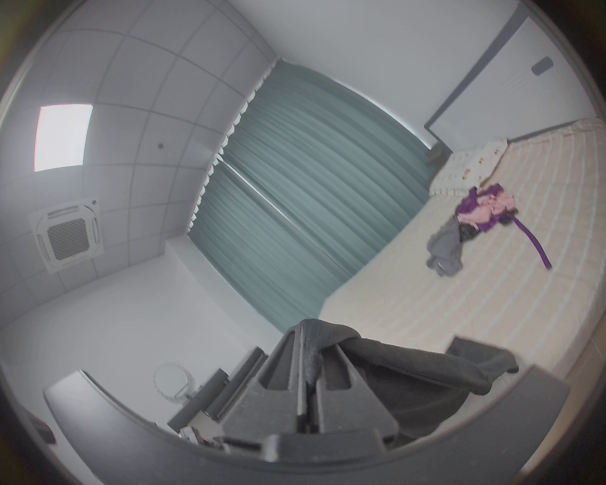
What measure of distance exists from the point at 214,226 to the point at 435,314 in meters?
2.883

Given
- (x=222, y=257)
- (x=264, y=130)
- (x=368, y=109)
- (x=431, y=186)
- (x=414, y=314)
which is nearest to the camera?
(x=414, y=314)

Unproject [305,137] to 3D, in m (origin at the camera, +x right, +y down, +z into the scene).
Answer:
(0.029, -1.233, 1.729)

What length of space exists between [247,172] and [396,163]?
6.087ft

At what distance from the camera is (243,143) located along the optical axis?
1983 mm

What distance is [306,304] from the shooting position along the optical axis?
2323 millimetres

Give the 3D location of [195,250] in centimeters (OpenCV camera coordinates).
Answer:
(-198.6, 15.3, 271.5)

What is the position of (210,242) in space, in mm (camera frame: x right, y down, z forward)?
(-1602, -5, 2637)

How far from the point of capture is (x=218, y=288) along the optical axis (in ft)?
8.256

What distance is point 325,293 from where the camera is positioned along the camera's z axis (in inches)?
85.71

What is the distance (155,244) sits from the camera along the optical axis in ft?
7.288

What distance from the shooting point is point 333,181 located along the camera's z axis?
1775mm

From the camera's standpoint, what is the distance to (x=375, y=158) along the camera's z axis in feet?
5.144

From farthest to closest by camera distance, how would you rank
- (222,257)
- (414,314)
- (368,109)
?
(222,257) → (368,109) → (414,314)

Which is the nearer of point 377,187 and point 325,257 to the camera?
point 377,187

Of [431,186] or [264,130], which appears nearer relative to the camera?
[431,186]

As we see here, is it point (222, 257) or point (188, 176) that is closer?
point (188, 176)

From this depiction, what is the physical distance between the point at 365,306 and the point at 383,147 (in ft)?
5.255

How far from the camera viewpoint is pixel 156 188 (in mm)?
1645

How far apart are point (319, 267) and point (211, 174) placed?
219.3 centimetres

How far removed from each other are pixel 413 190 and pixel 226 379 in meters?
3.183

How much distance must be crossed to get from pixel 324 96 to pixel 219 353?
3.720m

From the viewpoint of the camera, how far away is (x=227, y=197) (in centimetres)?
228.8
